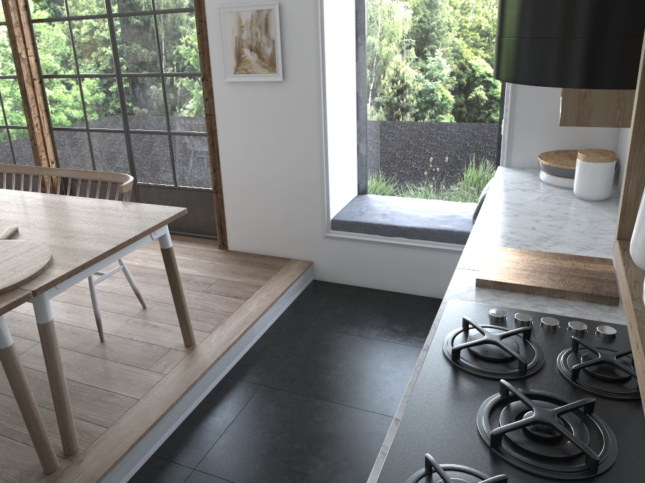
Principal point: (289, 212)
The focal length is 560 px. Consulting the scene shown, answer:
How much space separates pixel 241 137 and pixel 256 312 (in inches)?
48.7

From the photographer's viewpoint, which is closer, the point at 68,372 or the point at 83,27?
the point at 68,372

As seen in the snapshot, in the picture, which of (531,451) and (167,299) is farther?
(167,299)

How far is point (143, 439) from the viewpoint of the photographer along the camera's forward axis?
7.65ft

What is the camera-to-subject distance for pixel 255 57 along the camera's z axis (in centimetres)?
355

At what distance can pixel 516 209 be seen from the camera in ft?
8.04

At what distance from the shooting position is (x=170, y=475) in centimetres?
227

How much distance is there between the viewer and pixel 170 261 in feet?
9.04

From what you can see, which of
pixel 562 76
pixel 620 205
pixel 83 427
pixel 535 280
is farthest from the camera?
pixel 83 427

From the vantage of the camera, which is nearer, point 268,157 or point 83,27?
point 268,157

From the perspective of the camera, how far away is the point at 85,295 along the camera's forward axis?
3.57 m

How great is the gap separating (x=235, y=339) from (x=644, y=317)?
2697mm

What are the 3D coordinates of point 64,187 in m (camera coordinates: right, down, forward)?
(-1.98, -0.22, 4.89)

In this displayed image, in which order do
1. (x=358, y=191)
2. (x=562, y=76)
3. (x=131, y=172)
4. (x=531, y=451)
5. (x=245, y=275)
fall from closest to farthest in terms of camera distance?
(x=562, y=76)
(x=531, y=451)
(x=245, y=275)
(x=358, y=191)
(x=131, y=172)

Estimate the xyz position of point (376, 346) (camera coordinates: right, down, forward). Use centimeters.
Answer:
(48, 75, 308)

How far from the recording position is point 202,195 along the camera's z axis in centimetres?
428

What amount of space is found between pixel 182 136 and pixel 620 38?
3.67m

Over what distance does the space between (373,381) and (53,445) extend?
1.48m

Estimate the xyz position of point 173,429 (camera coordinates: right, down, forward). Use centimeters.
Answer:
(-53, 99, 252)

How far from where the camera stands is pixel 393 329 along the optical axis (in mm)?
3235

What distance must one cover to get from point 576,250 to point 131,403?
1952mm

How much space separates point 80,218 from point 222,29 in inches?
63.5

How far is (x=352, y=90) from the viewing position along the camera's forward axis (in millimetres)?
3882
